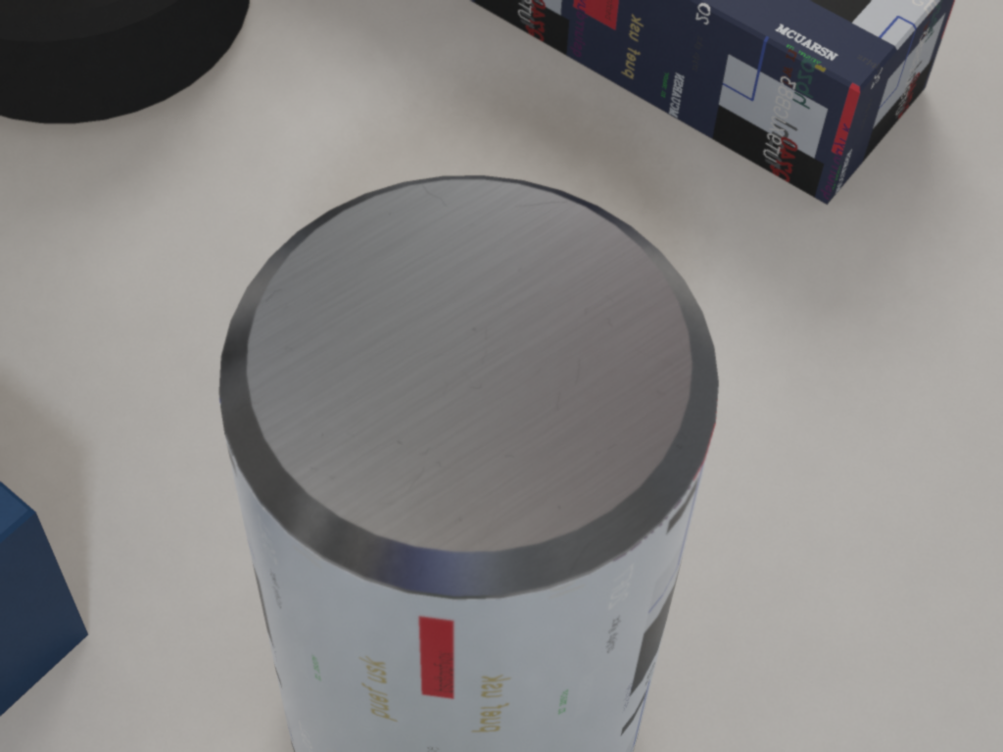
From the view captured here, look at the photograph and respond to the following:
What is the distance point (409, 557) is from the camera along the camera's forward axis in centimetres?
21.1

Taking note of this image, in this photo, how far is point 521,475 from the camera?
21.6cm

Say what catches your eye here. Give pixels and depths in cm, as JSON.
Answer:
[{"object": "can", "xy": [467, 466], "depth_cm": 21.7}]

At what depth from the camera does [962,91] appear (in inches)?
16.37

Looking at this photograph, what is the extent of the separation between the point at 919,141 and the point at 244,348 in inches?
9.04

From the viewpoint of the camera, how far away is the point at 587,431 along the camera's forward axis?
22.0 centimetres

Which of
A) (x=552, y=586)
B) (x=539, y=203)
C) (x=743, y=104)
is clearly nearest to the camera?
(x=552, y=586)

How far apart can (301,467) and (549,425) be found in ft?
0.10

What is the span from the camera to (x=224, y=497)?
35.2 cm

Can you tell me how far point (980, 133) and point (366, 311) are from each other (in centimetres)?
22.8

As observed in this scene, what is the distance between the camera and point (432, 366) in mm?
225

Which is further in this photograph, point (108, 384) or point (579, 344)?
point (108, 384)

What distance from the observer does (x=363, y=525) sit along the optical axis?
212 millimetres

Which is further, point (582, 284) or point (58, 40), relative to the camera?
point (58, 40)

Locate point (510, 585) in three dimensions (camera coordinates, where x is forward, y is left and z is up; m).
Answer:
(0.212, -0.001, -0.026)

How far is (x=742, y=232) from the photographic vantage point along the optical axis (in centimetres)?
39.1

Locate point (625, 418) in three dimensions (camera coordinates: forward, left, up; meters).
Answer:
(0.221, -0.016, -0.005)
